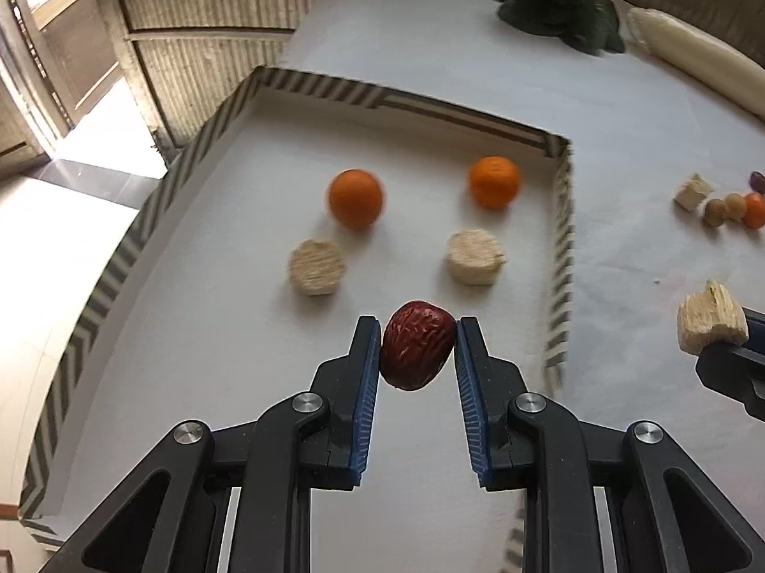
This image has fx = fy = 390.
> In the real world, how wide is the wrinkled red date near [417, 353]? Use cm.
roughly 2.1 cm
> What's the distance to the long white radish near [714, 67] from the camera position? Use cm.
roughly 35.9 cm
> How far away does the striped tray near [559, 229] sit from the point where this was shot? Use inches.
roughly 8.6 in
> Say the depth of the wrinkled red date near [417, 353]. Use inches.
roughly 4.3 in
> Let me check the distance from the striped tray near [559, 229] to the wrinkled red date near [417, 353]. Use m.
roughly 0.141 m
